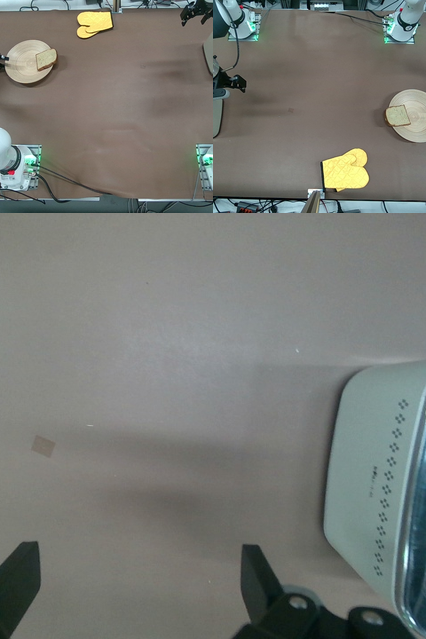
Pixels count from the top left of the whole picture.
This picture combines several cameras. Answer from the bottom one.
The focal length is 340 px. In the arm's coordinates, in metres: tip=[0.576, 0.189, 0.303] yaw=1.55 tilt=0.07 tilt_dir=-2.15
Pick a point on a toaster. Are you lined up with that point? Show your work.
Toaster: at (386, 516)
Going straight down, the gripper lands at: (171, 454)
Offset right in the picture ≈ 0.204 m
Offset up in the picture ≈ -0.037 m
Picture right, in the arm's axes = (cos(yaw), sin(yaw)) = (cos(1.55), sin(1.55)) = (0.021, 1.000)
Picture up, in the arm's axes = (-sin(yaw), cos(yaw)) = (-1.000, 0.021)
Move = offset right × picture right + offset up × picture up = 0.204 × (0.021, 1.000) + (-0.037) × (-1.000, 0.021) = (0.041, 0.203) m
Target = tip + move = (0.576, 0.189) + (0.041, 0.203) = (0.617, 0.392) m
Length of the move = √(0.041² + 0.203²) = 0.207 m
Lined up (within 0.02 m)? 0.207 ≥ 0.02, so no
